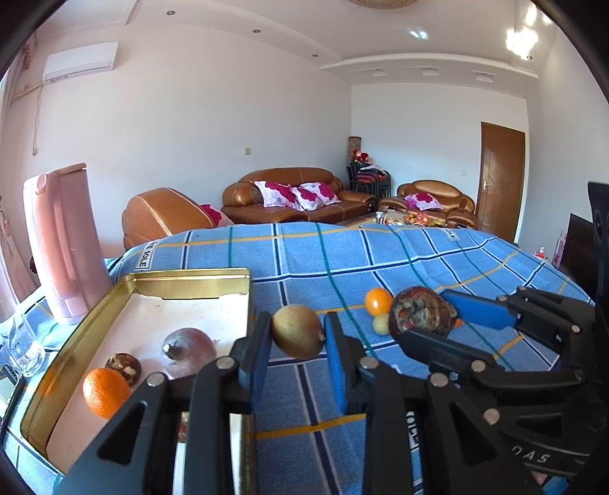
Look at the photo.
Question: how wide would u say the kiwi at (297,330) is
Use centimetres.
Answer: 2.4 centimetres

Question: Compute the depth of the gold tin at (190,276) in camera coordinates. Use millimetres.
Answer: 297 millimetres

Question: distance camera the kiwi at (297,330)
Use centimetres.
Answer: 10.6 centimetres

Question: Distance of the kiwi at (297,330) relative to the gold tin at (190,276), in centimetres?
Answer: 24.1 centimetres

